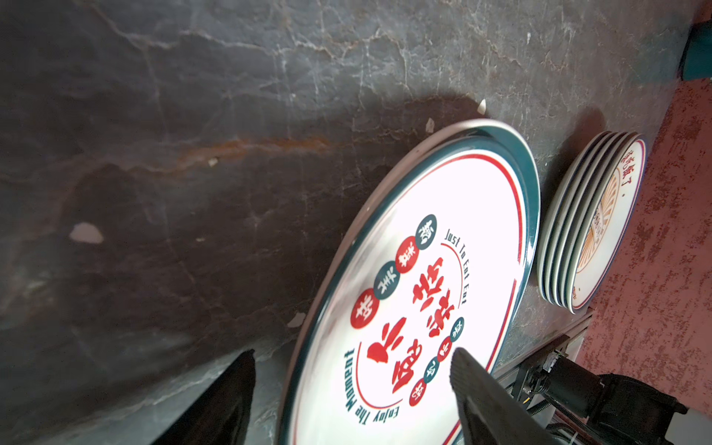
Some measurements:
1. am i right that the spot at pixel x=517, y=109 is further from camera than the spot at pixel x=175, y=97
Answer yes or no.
Yes
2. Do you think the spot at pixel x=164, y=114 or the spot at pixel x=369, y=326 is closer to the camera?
The spot at pixel x=164, y=114
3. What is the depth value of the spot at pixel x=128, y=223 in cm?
7.5 cm
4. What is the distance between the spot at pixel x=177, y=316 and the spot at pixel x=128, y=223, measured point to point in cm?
3.4 cm
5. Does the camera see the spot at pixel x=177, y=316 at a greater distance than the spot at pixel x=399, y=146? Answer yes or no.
No
